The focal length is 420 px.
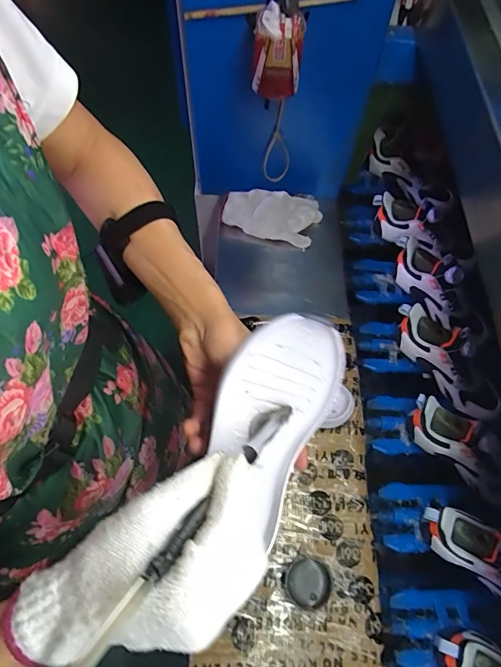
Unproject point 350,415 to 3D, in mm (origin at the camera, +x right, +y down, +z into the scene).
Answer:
(152, 124, 640)

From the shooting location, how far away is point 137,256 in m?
0.408

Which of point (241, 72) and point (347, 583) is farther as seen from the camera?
point (241, 72)

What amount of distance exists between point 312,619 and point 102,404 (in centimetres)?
39.5

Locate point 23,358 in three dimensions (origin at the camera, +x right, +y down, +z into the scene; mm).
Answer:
(-125, 14, 233)

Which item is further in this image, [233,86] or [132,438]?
[233,86]

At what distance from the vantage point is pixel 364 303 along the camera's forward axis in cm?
78.6

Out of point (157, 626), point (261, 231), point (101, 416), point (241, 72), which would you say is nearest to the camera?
point (157, 626)

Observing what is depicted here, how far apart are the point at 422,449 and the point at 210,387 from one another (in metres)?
0.434

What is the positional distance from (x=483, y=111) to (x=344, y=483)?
0.490 m

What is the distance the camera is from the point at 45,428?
0.300 meters

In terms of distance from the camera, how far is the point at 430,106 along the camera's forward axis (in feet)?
2.031

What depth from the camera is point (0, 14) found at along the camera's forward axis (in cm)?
24.7

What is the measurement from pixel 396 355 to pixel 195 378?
46.6cm

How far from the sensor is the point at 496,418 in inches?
26.40

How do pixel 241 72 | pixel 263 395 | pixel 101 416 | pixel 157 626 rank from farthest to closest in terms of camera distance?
pixel 241 72
pixel 101 416
pixel 263 395
pixel 157 626

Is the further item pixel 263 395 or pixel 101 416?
pixel 101 416

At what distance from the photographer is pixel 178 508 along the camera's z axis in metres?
0.251

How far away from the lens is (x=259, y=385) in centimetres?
34.7

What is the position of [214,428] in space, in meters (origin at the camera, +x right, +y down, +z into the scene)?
(-0.029, 0.076, 0.338)

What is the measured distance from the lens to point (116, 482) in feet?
1.304

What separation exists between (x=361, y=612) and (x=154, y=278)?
1.616ft

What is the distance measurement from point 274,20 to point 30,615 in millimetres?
644
